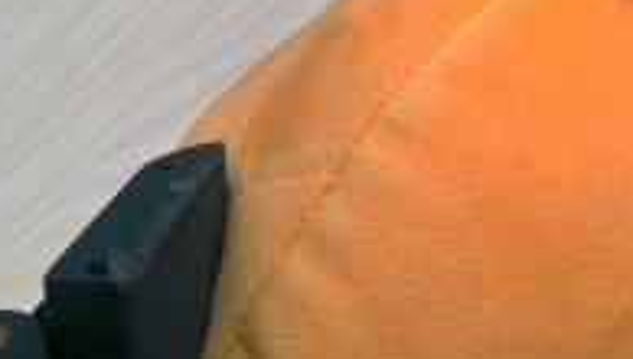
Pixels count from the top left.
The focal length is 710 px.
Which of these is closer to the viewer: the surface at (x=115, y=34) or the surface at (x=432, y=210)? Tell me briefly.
Should be the surface at (x=432, y=210).
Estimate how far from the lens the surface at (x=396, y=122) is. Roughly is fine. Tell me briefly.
That's 8cm.
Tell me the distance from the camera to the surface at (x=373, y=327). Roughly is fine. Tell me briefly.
Approximately 8cm.
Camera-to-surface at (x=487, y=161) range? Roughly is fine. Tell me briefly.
Somewhere near 8cm.
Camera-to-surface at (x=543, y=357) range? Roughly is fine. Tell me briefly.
Somewhere near 8cm.
